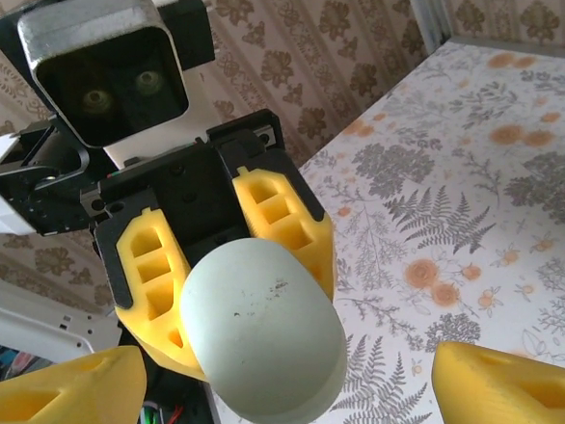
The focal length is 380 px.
* **camera-nearest of the point at (x=175, y=173) and the point at (x=115, y=20):** the point at (x=115, y=20)
* **the point at (x=228, y=87) z distance from camera:** 699 millimeters
* **depth to the point at (x=77, y=199):** 251 millimeters
* **camera distance the point at (x=33, y=101) minus the point at (x=379, y=347):** 156 millimeters
* **the point at (x=29, y=101) camera depth:** 586 millimeters
